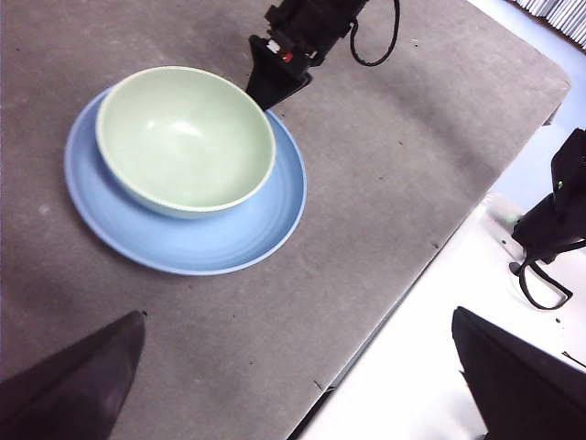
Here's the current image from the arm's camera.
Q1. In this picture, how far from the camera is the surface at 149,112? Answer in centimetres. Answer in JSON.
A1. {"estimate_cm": 40}

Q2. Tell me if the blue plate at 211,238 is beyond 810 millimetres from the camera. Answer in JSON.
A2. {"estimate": false}

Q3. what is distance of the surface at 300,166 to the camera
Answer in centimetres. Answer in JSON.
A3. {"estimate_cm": 45}

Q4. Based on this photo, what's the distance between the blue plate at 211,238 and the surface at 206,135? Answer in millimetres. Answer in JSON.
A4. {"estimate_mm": 116}

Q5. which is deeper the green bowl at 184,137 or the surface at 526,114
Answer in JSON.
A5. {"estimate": "surface at 526,114"}

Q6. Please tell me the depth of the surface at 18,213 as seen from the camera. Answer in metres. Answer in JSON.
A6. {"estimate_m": 0.37}

